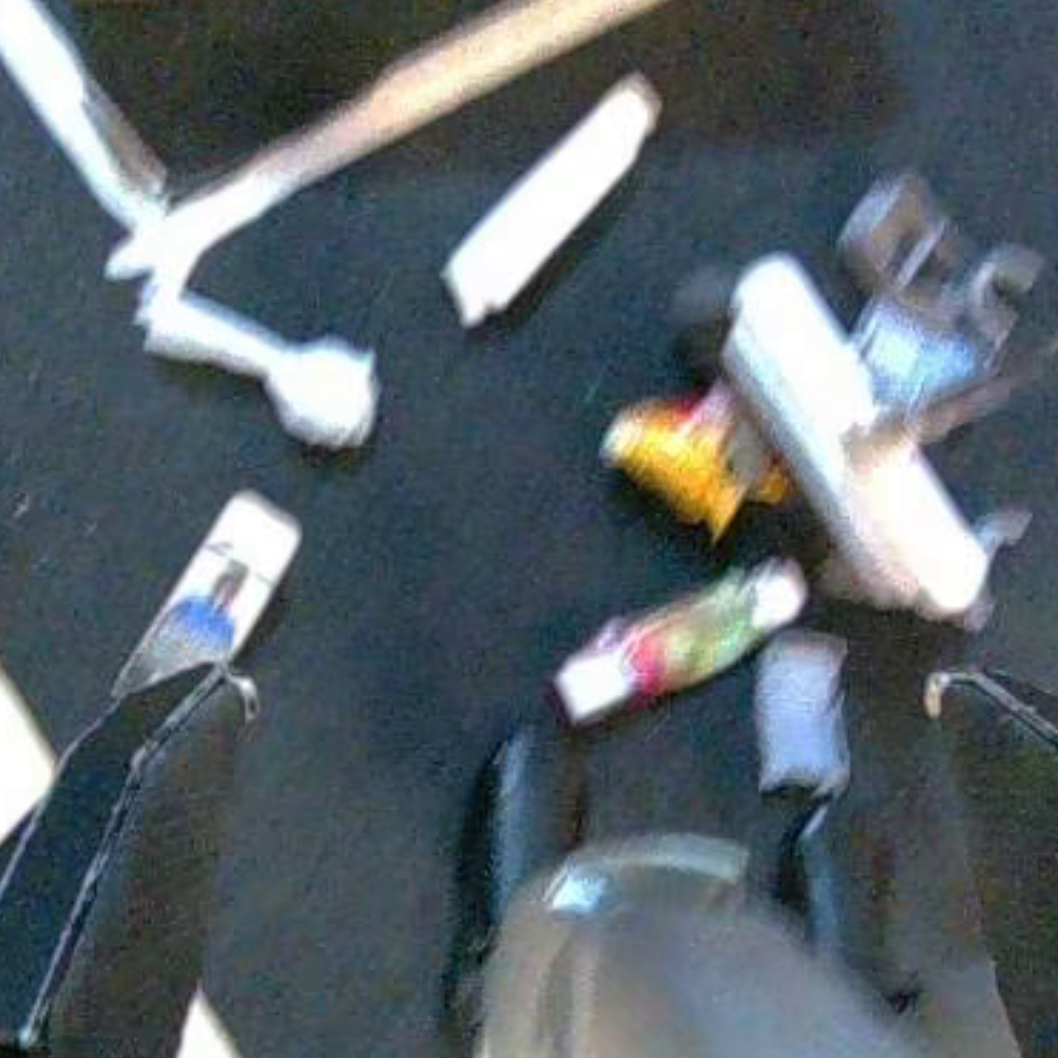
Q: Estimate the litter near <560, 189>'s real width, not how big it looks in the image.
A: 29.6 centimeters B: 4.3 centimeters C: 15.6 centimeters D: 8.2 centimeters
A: B
